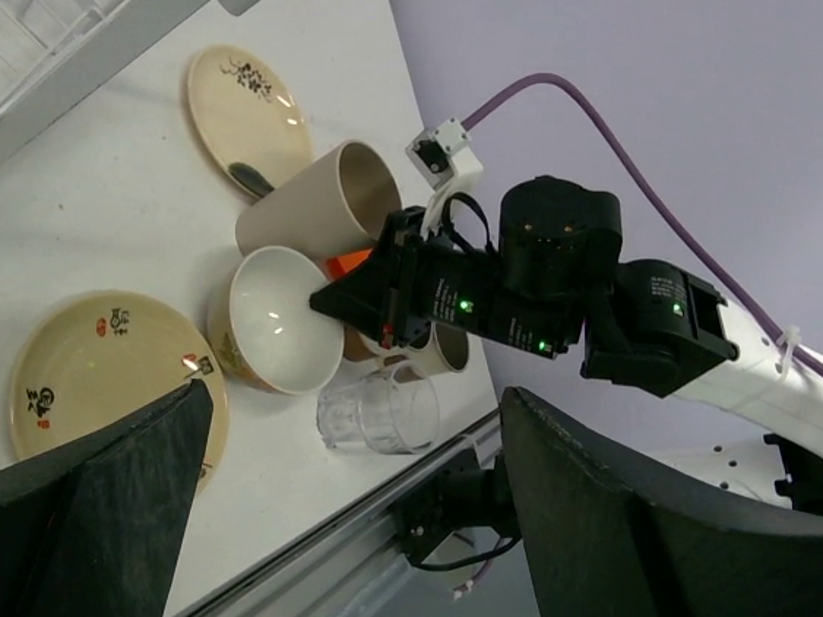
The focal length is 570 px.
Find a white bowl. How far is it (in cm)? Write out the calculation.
Position in the image: (268, 338)
Endpoints: (238, 376), (323, 276)
Span in pixels = √((323 − 238)² + (376 − 276)²) = 131 px
Real span ≈ 11.1 cm
Depth = focal length × real span / span in pixels = 570 × 11.1 / 131 = 48.3 cm
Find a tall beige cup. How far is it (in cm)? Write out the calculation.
Position in the image: (326, 214)
Endpoints: (292, 177), (345, 254)
Span in pixels = √((345 − 292)² + (254 − 177)²) = 93 px
Real span ≈ 7.6 cm
Depth = focal length × real span / span in pixels = 570 × 7.6 / 93 = 46.6 cm
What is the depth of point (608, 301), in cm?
35.7
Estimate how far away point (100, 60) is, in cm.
21.4
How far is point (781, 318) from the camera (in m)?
0.703
